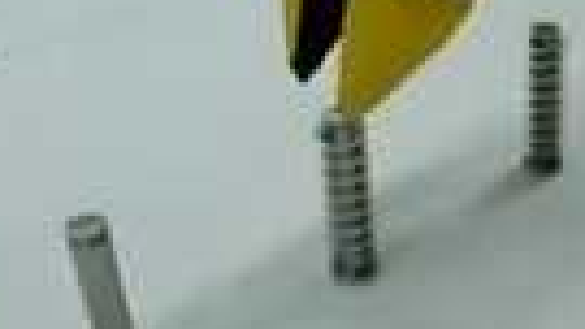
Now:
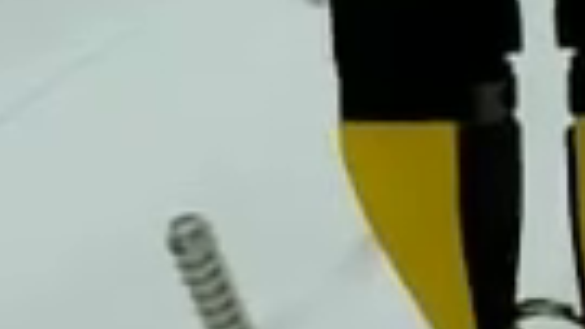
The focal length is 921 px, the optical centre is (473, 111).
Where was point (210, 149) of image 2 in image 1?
hidden
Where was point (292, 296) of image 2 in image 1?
[415, 220]
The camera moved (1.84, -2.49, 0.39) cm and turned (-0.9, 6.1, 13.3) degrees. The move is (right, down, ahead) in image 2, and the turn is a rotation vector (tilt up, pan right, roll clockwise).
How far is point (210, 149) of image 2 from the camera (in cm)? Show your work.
Same point in image 1: hidden, so can't triangulate
Estimated depth ≈ 44.2 cm
